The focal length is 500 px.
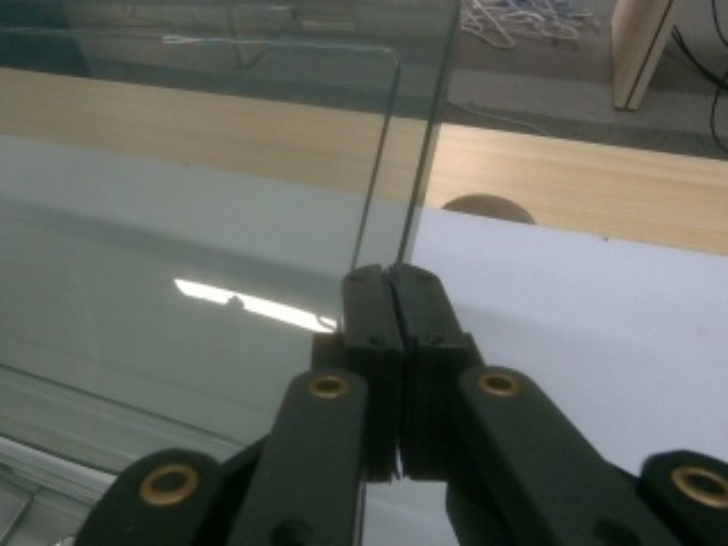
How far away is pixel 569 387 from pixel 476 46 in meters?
1.764

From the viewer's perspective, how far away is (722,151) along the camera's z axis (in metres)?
1.299

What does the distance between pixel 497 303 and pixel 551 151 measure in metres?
0.135

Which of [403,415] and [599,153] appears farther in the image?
[599,153]

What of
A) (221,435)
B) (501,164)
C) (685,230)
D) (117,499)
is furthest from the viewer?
(501,164)

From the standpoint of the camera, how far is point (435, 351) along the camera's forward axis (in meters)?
0.079

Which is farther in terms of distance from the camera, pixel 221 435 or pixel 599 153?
pixel 599 153

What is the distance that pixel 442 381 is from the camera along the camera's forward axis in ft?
0.261

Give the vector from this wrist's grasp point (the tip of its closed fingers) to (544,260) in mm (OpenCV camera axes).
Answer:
(70, -12, 93)

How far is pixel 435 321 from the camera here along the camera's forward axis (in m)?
0.086

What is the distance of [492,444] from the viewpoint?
0.060 meters

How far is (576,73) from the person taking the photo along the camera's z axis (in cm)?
157.0

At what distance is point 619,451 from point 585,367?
2.9 cm

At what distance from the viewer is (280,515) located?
48 millimetres

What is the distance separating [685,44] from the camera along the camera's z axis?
1637 mm

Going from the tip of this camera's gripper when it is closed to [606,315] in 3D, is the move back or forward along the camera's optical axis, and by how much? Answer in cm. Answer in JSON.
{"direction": "forward", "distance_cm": 7.5}

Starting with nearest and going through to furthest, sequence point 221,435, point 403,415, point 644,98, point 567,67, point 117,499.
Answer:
point 117,499, point 403,415, point 221,435, point 644,98, point 567,67

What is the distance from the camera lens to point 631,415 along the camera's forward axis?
0.163 meters

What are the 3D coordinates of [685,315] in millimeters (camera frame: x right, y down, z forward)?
(119, 16, 187)

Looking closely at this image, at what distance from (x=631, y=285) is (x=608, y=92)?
5.073 ft

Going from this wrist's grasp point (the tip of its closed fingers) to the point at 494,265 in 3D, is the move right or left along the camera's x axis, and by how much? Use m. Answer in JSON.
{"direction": "right", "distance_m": 0.049}

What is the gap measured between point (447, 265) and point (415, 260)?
1.3 cm

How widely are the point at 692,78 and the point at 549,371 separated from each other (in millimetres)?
1741

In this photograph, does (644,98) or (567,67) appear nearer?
(644,98)

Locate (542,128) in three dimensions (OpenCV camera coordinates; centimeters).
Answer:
(49.5, -40.2, 139.5)

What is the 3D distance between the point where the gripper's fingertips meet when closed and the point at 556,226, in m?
0.166

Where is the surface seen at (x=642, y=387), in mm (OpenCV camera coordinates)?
(93, 39, 169)
